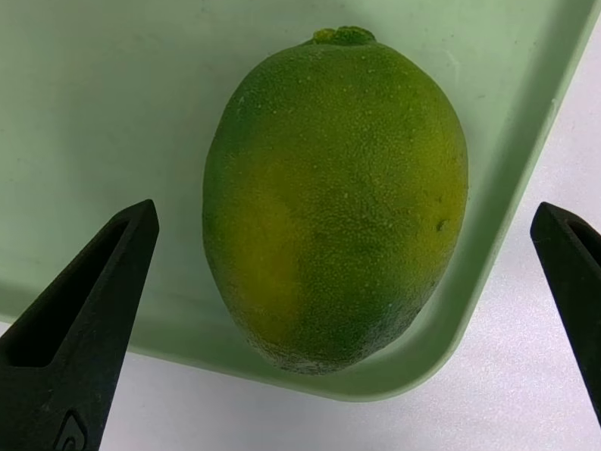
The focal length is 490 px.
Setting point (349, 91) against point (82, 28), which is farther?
point (82, 28)

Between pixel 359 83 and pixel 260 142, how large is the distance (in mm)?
23

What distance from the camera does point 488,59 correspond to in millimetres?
151

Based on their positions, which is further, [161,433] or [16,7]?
[161,433]

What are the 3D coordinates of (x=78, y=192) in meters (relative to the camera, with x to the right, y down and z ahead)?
(-0.071, -0.010, 0.157)

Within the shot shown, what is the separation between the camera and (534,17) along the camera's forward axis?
0.488ft

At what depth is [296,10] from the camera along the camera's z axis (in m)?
0.145

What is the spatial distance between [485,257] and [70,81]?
141 mm

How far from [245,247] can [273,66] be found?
3.9 cm

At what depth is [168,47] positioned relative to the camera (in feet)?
0.480

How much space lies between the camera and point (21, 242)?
161mm

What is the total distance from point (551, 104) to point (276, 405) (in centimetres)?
14.0

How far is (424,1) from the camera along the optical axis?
0.479 feet

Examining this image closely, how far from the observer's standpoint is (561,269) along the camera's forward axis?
104mm

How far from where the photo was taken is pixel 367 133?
96mm

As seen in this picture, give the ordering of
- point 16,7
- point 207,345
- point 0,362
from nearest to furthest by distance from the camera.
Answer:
1. point 0,362
2. point 16,7
3. point 207,345

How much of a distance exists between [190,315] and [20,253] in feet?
0.195

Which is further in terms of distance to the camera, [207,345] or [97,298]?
[207,345]

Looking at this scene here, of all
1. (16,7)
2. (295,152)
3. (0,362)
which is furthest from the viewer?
(16,7)

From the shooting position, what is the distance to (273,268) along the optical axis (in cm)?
10.2

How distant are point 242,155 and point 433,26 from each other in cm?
8.2

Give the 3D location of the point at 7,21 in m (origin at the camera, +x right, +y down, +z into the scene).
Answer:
(-0.085, -0.059, 0.143)

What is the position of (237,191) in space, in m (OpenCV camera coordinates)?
(-0.013, -0.007, 0.103)
